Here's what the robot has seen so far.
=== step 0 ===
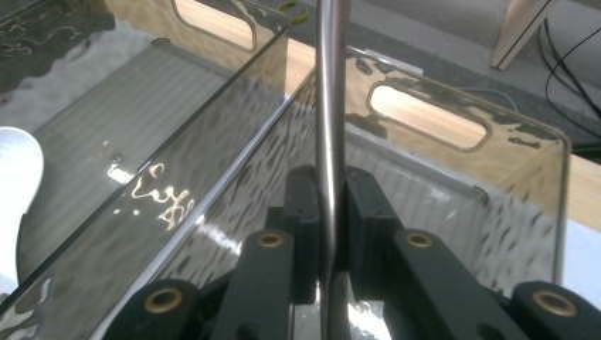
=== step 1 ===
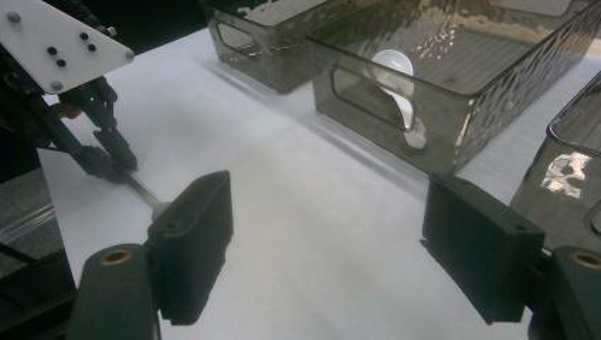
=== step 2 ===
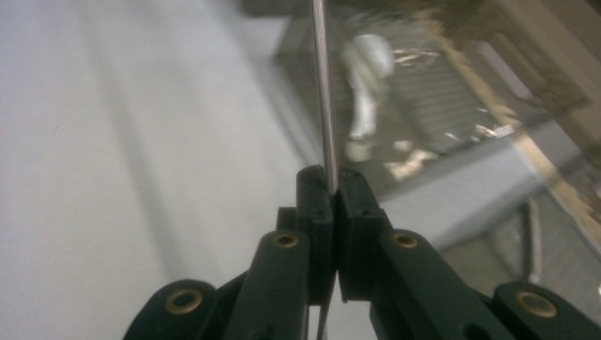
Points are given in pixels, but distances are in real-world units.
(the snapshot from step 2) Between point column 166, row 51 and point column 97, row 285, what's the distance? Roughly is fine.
16 centimeters
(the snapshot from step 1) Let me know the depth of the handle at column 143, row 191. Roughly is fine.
27 centimeters
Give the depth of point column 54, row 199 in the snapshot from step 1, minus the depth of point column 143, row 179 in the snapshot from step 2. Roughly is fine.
11 centimeters
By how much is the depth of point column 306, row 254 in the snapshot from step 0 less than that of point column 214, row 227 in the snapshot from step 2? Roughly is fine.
10 centimeters
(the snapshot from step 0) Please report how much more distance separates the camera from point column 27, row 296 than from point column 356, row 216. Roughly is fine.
4 centimeters
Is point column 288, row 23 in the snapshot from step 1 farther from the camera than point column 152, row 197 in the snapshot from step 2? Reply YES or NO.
YES
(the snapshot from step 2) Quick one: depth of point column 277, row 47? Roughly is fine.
26 centimeters
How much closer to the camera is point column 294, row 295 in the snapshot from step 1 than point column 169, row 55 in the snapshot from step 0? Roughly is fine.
10 centimeters
